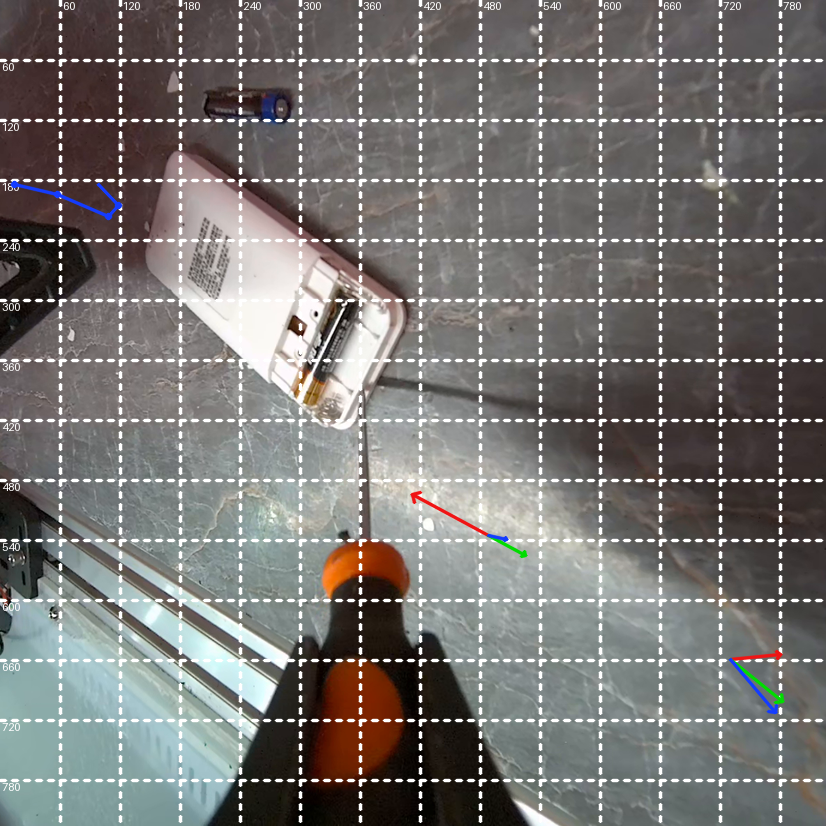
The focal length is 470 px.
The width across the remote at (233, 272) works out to 5.5 centimetres.
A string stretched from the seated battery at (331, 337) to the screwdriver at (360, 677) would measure 11.9 centimetres.
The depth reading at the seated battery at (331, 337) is 17.4 centimetres.
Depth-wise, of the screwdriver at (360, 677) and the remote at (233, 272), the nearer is the screwdriver.
